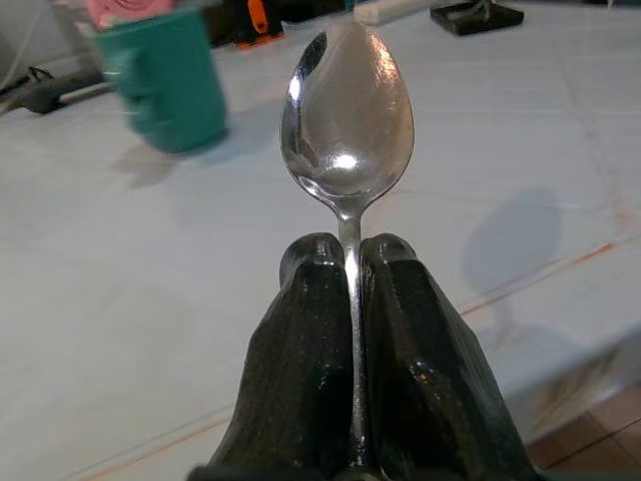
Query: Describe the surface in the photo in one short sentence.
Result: It is a white tiled surface with orange-brown lines between the tiles.
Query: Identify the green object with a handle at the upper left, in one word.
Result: Mug
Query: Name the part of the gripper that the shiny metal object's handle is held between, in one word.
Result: Fingers
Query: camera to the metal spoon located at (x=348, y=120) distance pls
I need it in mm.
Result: 119 millimetres
